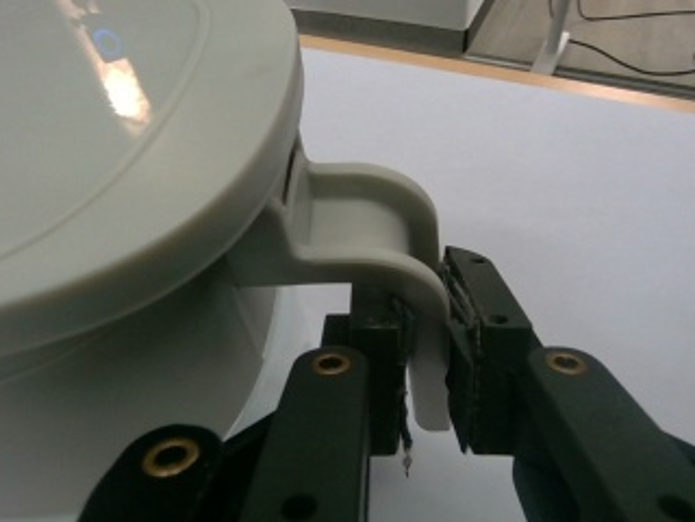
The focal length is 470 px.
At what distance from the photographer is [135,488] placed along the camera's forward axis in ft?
0.178

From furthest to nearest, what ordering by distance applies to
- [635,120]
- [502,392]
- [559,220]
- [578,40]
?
[578,40], [635,120], [559,220], [502,392]

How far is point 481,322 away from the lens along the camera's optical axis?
80 millimetres

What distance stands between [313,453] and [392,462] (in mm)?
109

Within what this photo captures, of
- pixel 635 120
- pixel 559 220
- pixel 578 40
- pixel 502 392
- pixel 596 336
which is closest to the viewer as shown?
pixel 502 392

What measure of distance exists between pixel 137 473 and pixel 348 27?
1833 mm

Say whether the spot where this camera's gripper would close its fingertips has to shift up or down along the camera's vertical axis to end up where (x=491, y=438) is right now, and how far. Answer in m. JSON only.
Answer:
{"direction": "down", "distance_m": 0.023}

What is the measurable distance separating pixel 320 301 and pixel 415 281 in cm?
11.4

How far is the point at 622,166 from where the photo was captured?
0.232m

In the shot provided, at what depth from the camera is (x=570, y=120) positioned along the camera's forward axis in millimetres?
259

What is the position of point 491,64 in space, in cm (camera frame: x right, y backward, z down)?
(47.6, -151.6, -64.6)

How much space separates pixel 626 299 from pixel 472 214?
0.075 meters

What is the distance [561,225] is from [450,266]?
126mm

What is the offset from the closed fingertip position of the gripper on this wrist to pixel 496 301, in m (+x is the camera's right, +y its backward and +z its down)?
(0.011, 0.027, 0.001)

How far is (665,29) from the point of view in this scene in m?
1.581

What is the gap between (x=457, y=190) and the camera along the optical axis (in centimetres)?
23.1

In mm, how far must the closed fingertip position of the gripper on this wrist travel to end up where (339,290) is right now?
90

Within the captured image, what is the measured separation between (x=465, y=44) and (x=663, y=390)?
5.403 ft

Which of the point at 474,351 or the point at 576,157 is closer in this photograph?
the point at 474,351

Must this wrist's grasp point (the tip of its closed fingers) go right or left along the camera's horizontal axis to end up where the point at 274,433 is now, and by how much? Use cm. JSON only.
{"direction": "left", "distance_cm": 2.5}

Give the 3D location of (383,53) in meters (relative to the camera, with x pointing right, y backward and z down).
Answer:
(0.026, -0.332, -0.147)

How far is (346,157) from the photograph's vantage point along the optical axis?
25.4 centimetres

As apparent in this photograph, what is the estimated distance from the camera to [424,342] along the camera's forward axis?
3.62 inches

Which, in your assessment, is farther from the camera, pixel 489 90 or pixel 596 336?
pixel 489 90

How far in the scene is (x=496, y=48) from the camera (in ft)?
5.129

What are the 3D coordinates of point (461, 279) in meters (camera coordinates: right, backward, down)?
(0.024, -0.097, 0.004)
